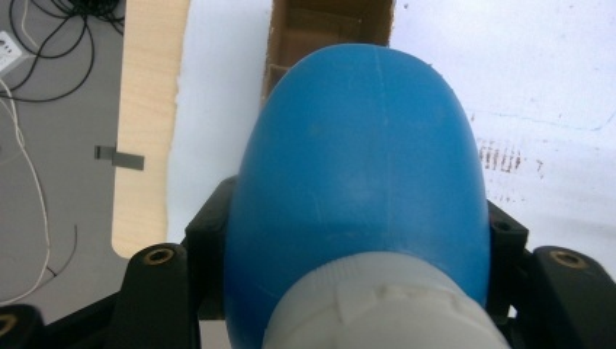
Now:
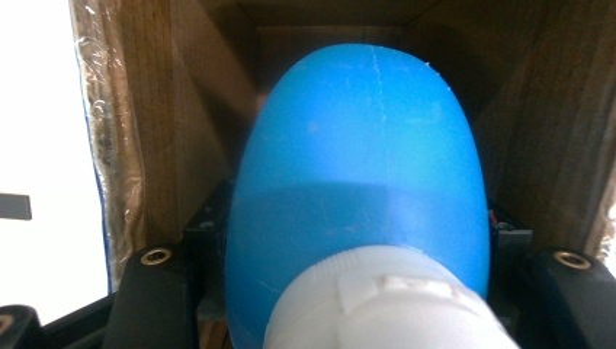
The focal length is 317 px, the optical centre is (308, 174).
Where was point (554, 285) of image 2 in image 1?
on the gripper
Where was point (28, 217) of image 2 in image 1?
[142, 168]
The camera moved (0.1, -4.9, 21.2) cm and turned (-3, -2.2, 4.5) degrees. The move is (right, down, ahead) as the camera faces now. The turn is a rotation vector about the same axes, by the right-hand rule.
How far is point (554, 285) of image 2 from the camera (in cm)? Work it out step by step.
Match in image 1: it moves with the camera, so can't triangulate
Depth by eye ≈ 5.7 cm
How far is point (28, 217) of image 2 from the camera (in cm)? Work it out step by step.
Match in image 1: (142, 168)
Lens distortion: small
Without the rotation = (142, 168) rotated by (3, 2.2, -4.5) degrees = (156, 164)
Disparity in x = 156 − 28 = 128 px
Pixels from centre = 156 − 308 = -152 px
Depth = (focal length × move right − pixels from centre × move ahead) / disparity = (317 × 0.1 − (-152) × 21.2) / 128 = (31.7 − (-3222.4)) / 128 = 3254.1 / 128 = 25.4 cm
